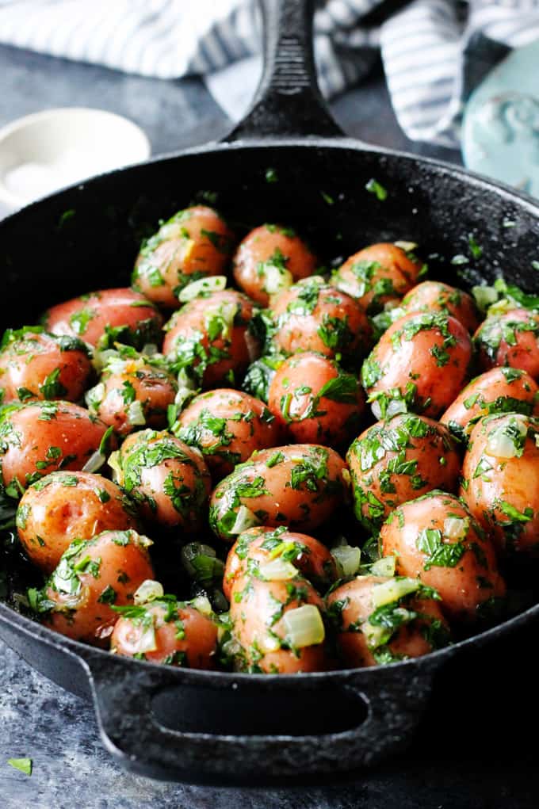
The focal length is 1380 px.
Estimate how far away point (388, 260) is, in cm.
73.3
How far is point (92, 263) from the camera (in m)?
0.78
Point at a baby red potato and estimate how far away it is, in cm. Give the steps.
Location: (279, 491)
Endpoints: (209, 512), (347, 470)
Size in pixels = sqrt((347 - 209)^2 + (512 - 470)^2) = 144 px
Real size ≈ 6.2 cm
Distance from the camera = focal length * real size / size in pixels = 1380 * 6.2 / 144 = 59.4 cm
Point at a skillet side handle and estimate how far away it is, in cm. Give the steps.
Location: (255, 749)
Endpoints: (100, 726), (418, 721)
Size in pixels = sqrt((418 - 100)^2 + (726 - 721)^2) = 318 px
Real size ≈ 11.1 cm
Distance from the camera = focal length * real size / size in pixels = 1380 * 11.1 / 318 = 48.2 cm
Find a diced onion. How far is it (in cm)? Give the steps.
Location: (393, 590)
Endpoints: (372, 598), (420, 581)
Size in pixels = sqrt((420 - 372)^2 + (598 - 581)^2) = 51 px
Real size ≈ 2.0 cm
Distance from the camera = focal length * real size / size in pixels = 1380 * 2.0 / 51 = 54.1 cm
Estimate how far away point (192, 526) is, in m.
0.60
